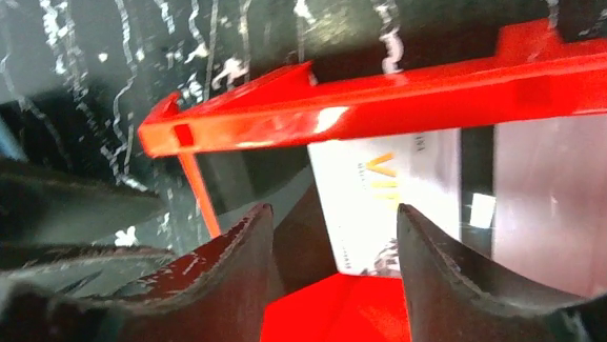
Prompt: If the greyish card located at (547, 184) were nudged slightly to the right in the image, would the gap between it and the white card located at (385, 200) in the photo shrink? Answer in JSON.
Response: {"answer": "no"}

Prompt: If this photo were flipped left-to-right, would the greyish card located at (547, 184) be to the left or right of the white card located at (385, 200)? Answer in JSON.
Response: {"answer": "left"}

